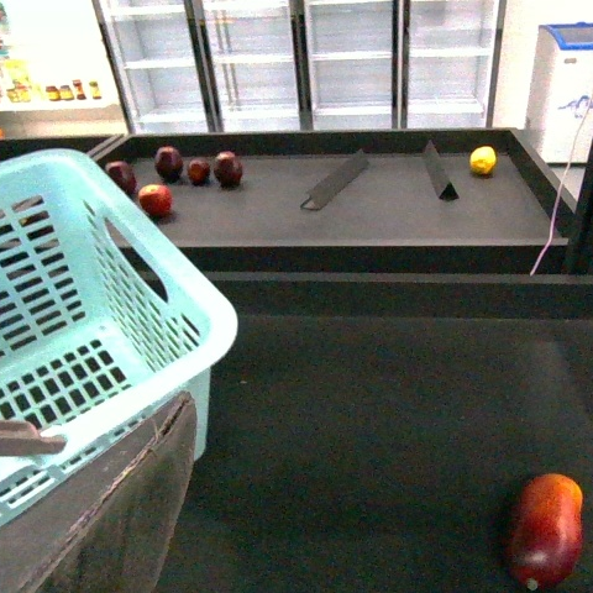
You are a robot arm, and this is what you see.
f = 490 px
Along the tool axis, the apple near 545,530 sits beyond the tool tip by 0.206 meters.
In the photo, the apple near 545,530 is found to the right of the gripper.
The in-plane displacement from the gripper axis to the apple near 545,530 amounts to 0.163 meters to the right and 0.334 meters down.
